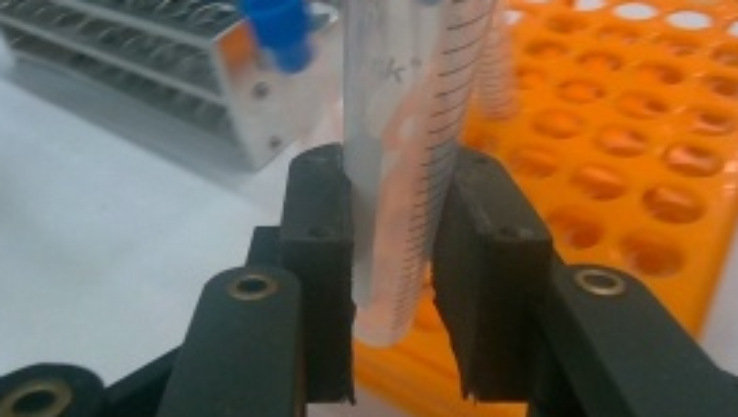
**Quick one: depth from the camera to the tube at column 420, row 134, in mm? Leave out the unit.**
73

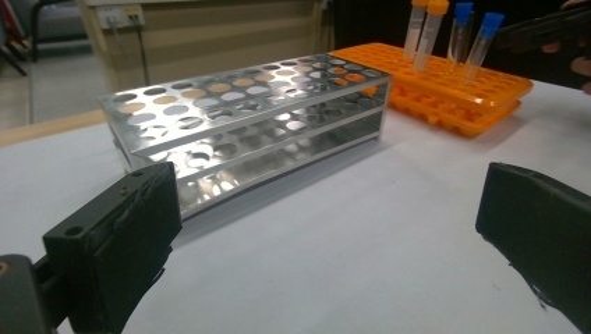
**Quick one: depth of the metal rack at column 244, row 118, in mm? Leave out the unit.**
214

